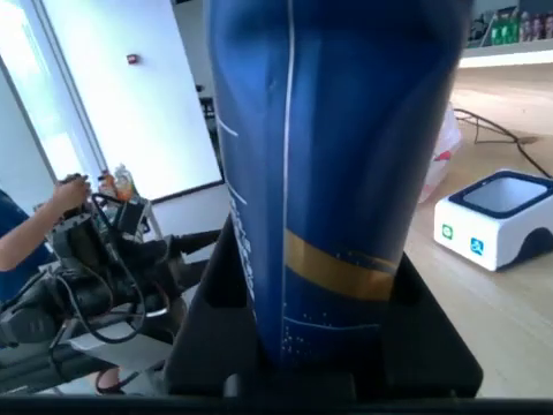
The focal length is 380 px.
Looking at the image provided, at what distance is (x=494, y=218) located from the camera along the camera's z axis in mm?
386

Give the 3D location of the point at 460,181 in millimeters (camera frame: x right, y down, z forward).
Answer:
(305, -43, 634)

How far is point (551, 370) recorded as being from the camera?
28.2 centimetres

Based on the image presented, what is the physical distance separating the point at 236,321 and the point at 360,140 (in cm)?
4.7

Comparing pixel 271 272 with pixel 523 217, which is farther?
pixel 523 217

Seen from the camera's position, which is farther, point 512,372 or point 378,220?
point 512,372

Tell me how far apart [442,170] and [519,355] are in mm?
347

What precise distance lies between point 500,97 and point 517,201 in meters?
0.520

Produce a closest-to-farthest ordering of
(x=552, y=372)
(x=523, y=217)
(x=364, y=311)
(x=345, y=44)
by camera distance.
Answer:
(x=345, y=44) → (x=364, y=311) → (x=552, y=372) → (x=523, y=217)

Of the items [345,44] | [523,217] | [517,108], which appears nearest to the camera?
[345,44]

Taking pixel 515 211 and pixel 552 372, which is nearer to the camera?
pixel 552 372

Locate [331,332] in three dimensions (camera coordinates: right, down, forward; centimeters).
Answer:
(0.9, 2.2, 6.6)

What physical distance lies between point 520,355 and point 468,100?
779 mm

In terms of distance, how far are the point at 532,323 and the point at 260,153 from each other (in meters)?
0.367

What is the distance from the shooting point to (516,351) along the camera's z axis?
30.5cm

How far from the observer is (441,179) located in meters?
0.604

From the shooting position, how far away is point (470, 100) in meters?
0.917

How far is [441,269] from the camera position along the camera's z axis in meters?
0.429

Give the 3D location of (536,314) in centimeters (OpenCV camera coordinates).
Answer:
(22.8, 9.4, 33.4)

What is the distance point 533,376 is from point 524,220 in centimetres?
16.3

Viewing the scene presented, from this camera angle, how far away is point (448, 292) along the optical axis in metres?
0.391

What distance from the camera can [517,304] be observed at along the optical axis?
0.350 metres

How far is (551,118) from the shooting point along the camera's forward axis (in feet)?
2.357
